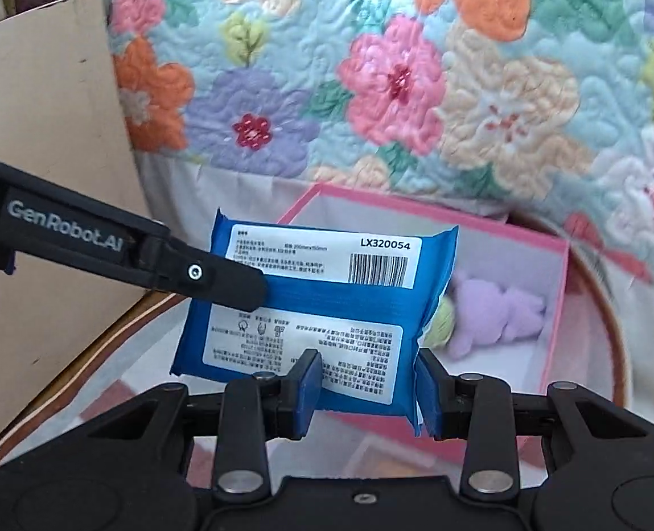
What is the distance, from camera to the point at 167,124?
49.1cm

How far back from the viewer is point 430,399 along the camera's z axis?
0.101 metres

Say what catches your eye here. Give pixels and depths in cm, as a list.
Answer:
- pink box (555, 313): 32.4 cm
- blue wipes pack (324, 302): 15.1 cm
- cardboard panel (57, 143): 36.1 cm

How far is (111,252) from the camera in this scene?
0.101 meters

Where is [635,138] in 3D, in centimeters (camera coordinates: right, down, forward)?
(22.7, -9.6, 24.3)

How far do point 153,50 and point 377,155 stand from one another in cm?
30.2

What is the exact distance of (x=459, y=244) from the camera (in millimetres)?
428

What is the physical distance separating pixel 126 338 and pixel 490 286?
434mm

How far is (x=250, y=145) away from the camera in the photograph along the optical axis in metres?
0.497

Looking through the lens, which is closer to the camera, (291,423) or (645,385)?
(291,423)

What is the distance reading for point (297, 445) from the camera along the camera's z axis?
1.216 ft

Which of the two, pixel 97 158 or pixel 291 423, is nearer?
pixel 291 423

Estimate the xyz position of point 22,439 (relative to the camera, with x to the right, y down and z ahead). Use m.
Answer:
(-0.354, 0.197, 0.361)

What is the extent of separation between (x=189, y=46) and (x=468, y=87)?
31.3 cm

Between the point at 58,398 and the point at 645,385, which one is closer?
the point at 645,385

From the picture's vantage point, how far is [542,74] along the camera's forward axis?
26.8 centimetres

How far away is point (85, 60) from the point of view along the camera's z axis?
0.351 m

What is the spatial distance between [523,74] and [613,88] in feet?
0.239
